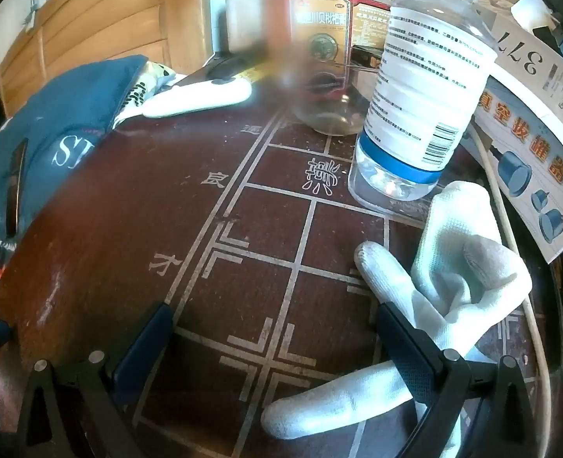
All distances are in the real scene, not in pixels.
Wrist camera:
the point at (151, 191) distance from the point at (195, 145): 2.5 in.
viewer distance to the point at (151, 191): 6.5 in.
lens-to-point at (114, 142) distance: 8.4 in.
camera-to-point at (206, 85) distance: 9.1 in.
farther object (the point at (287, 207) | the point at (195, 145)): The point at (195, 145).
